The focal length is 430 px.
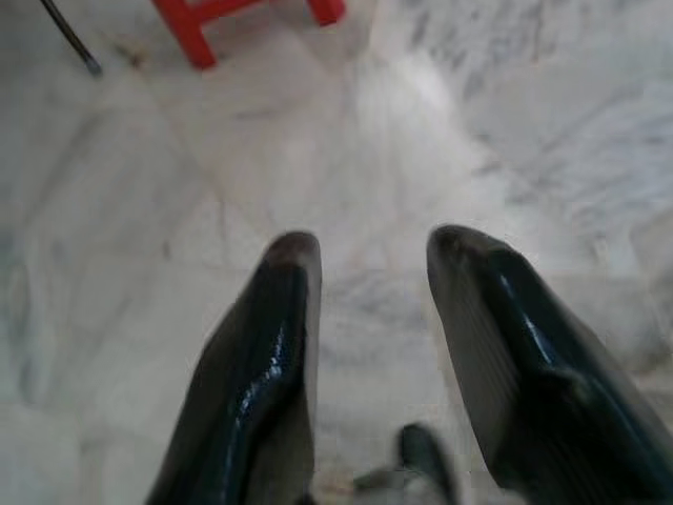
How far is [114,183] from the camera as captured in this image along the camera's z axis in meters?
0.90

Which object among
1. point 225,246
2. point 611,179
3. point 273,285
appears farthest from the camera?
point 225,246

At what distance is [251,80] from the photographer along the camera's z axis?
0.88m

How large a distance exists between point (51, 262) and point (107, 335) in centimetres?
21.6

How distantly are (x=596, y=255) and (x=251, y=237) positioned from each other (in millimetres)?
579

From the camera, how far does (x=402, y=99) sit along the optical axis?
0.80m

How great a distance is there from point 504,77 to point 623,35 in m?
0.21

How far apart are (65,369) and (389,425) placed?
25.36 inches

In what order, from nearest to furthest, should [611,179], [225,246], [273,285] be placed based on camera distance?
[273,285] → [611,179] → [225,246]

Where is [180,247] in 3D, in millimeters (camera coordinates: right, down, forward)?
(-307, -7, 829)

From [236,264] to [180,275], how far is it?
0.12 m

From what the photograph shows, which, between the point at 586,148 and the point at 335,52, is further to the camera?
the point at 335,52

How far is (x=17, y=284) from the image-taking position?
900 mm

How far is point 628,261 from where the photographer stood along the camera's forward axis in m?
0.64

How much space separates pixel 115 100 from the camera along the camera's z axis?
95.0 centimetres

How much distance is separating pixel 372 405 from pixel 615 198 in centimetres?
49.9

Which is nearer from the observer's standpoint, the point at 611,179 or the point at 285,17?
the point at 611,179

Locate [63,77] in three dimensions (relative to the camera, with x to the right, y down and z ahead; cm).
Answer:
(-65.5, -41.6, 101.0)

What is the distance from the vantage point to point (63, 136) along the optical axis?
0.96 m

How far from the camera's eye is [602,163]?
684 mm

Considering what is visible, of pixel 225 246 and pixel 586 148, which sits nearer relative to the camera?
pixel 586 148

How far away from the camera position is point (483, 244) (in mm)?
79

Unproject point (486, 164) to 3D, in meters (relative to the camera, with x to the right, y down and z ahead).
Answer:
(0.252, -0.147, 0.723)
